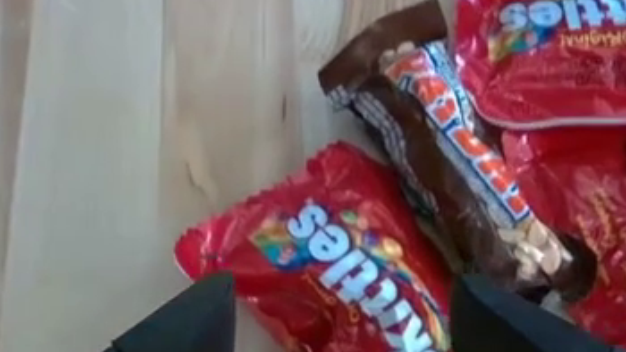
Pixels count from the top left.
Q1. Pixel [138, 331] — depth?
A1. The depth is 0.078m.

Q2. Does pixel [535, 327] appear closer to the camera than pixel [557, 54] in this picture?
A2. yes

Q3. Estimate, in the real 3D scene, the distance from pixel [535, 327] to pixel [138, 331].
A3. Just about 0.056m.

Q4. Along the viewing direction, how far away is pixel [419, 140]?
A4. 0.154m or so.

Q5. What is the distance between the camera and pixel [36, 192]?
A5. It's roughly 0.170m from the lens.

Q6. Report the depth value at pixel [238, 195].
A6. Maybe 0.169m.

